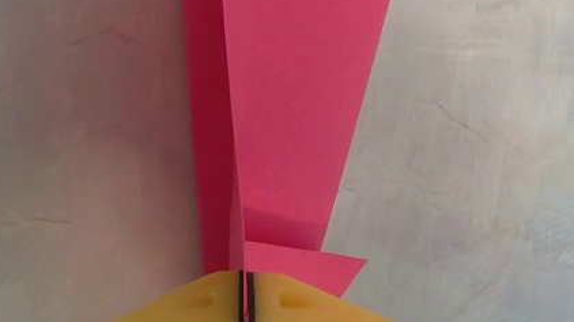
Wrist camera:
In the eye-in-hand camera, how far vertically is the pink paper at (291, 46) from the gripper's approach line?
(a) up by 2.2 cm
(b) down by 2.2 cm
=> a
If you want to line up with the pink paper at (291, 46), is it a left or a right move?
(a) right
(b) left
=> a
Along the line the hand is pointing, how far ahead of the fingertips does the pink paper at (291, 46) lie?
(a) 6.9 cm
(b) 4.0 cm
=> a
